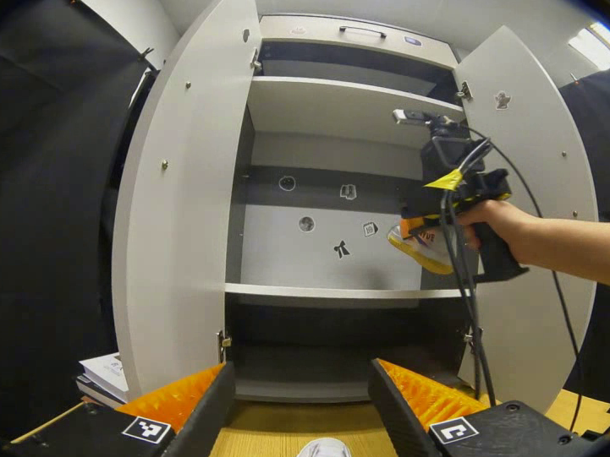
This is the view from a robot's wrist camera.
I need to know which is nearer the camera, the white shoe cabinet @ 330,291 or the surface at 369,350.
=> The white shoe cabinet @ 330,291.
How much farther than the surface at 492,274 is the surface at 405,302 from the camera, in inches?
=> 15.3 inches.
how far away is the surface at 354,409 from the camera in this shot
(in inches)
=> 17.7 inches.
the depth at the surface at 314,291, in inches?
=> 15.5 inches.
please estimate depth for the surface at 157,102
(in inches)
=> 6.6 inches.
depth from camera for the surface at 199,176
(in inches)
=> 11.4 inches.
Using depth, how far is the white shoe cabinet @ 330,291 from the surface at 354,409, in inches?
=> 13.3 inches.
